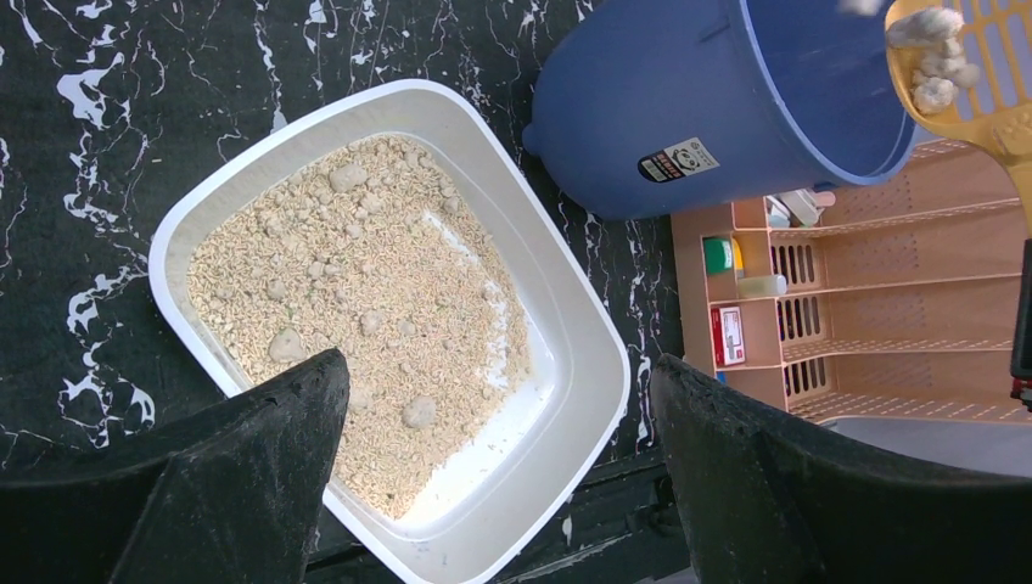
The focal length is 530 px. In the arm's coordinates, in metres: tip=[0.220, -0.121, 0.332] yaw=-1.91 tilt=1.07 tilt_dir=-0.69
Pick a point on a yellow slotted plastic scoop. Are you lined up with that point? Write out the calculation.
Yellow slotted plastic scoop: at (998, 128)
Spot straight below the gripper: (289, 351)
Error right in the image ≈ 0.336 m
Error up in the image ≈ 0.135 m
Image right, in the arm's axes = (cos(yaw), sin(yaw)) = (cos(-1.91), sin(-1.91)) = (-0.333, -0.943)
Image up, in the arm's axes = (-sin(yaw), cos(yaw)) = (0.943, -0.333)
Move = error right × image right + error up × image up = 0.336 × (-0.333, -0.943) + 0.135 × (0.943, -0.333) = (0.015, -0.362) m
New position = tip + move = (0.220, -0.121) + (0.015, -0.362) = (0.235, -0.483) m
Length of the move = √(0.015² + (-0.362)²) = 0.362 m
Lined up (within 0.02 m)? 0.362 ≥ 0.02, so no
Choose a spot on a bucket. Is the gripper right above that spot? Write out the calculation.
Bucket: at (714, 102)
Spot straight below the gripper: (289, 351)
Error right in the image ≈ 0.216 m
Error up in the image ≈ 0.164 m
Image right, in the arm's axes = (cos(yaw), sin(yaw)) = (cos(-1.91), sin(-1.91)) = (-0.333, -0.943)
Image up, in the arm's axes = (-sin(yaw), cos(yaw)) = (0.943, -0.333)
Move = error right × image right + error up × image up = 0.216 × (-0.333, -0.943) + 0.164 × (0.943, -0.333) = (0.083, -0.258) m
New position = tip + move = (0.220, -0.121) + (0.083, -0.258) = (0.303, -0.379) m
Length of the move = √(0.083² + (-0.258)²) = 0.271 m
Lined up (within 0.02 m)? 0.271 ≥ 0.02, so no
